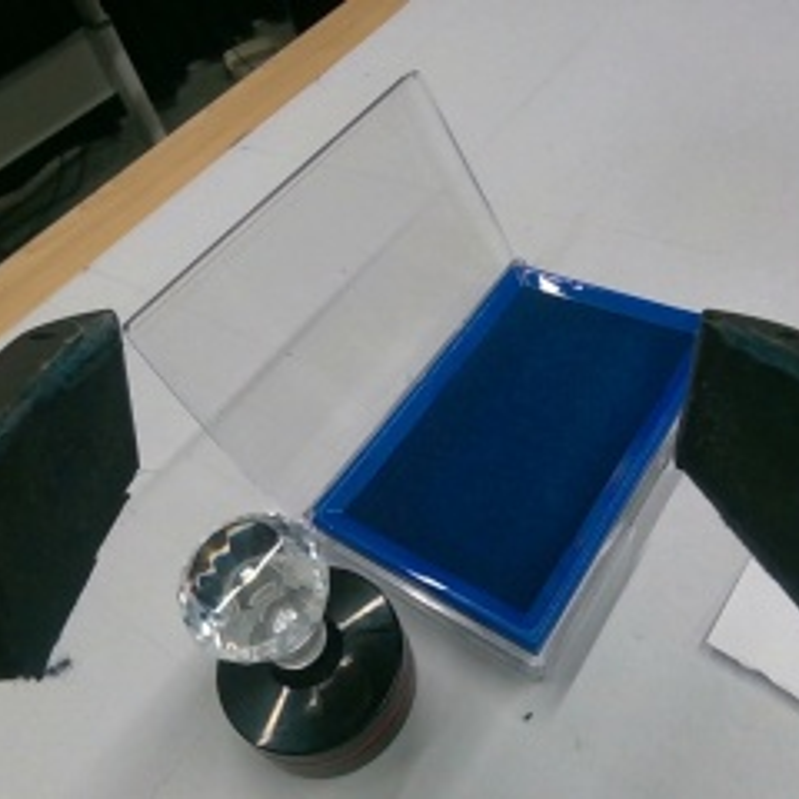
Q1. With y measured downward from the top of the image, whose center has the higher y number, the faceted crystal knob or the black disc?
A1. the black disc

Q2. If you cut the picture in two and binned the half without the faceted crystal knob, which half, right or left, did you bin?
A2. right

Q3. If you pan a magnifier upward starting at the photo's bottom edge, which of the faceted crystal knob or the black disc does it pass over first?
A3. the black disc

